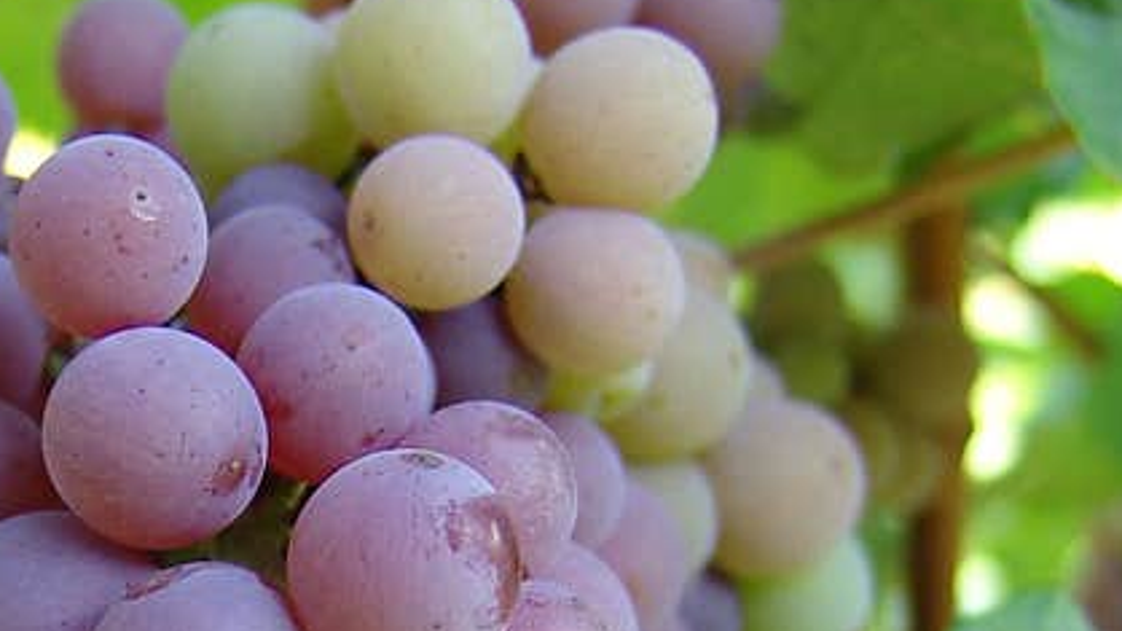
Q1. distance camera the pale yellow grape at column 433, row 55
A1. 0.208m.

